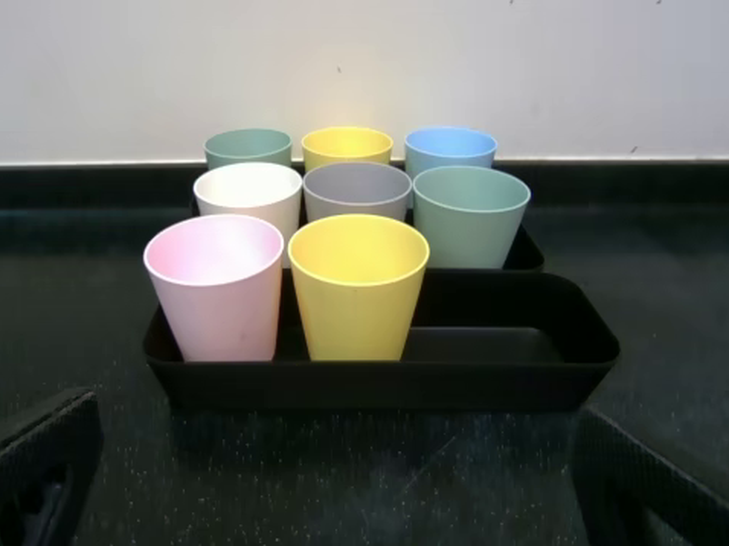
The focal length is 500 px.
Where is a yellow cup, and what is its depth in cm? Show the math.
Location: (359, 253)
Endpoints: (359, 215), (359, 359)
Apparent size = 359 - 215 = 144 px
Actual size: about 8.5 cm
Depth = focal length * actual size / apparent size = 500 * 8.5 / 144 = 29.5 cm
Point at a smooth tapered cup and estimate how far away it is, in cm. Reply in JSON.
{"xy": [488, 195], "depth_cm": 35.4}
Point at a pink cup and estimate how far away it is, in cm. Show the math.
Location: (214, 253)
Endpoints: (213, 215), (213, 360)
Apparent size = 360 - 215 = 145 px
Actual size: about 8.4 cm
Depth = focal length * actual size / apparent size = 500 * 8.4 / 145 = 29.0 cm
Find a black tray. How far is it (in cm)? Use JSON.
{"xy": [511, 350], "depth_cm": 32.3}
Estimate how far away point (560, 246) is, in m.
0.43
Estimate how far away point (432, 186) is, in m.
0.36
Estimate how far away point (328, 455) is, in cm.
26.2
